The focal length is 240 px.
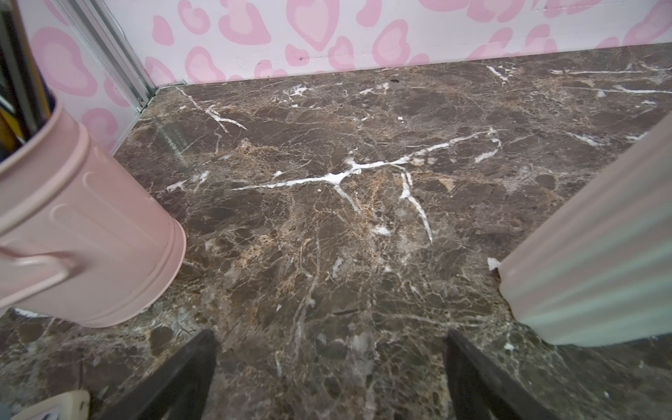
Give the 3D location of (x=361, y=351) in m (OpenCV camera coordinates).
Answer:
(0.020, 0.081, 0.143)

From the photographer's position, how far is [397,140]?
0.818ft

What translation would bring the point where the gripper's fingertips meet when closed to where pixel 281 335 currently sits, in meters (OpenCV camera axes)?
(-0.030, 0.025, 0.056)

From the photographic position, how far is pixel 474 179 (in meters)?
0.21

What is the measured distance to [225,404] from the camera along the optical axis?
0.13 m

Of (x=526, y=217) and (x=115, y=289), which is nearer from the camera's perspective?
(x=115, y=289)

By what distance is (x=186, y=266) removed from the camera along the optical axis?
0.601ft

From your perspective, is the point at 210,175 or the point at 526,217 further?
the point at 210,175

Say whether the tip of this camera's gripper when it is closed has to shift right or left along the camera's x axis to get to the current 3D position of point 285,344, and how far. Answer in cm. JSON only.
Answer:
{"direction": "left", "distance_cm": 2.7}

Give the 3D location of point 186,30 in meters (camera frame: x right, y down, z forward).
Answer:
(-0.203, -0.240, 0.337)

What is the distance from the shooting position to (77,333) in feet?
0.52

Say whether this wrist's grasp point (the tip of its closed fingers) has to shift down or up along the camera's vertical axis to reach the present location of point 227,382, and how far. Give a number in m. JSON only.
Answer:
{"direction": "down", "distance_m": 0.046}

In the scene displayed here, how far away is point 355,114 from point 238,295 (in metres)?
0.22

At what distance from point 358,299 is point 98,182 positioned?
163 mm

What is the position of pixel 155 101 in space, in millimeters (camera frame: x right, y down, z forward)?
(-240, -140, 326)

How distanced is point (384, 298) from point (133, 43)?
1.550ft

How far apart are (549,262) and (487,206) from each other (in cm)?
8.6

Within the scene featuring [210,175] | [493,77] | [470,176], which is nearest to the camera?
[470,176]

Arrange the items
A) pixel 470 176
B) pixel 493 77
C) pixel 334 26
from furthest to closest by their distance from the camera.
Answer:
1. pixel 334 26
2. pixel 493 77
3. pixel 470 176

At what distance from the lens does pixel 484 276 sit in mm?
163

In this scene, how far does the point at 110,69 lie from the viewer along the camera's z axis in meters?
0.34

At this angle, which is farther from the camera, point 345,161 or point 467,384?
point 345,161

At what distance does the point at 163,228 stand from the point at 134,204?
0.03 meters

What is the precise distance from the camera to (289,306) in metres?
0.16

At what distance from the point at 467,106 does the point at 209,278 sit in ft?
1.03

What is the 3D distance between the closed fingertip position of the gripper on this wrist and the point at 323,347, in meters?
0.06

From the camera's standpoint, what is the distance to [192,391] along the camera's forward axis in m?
0.08
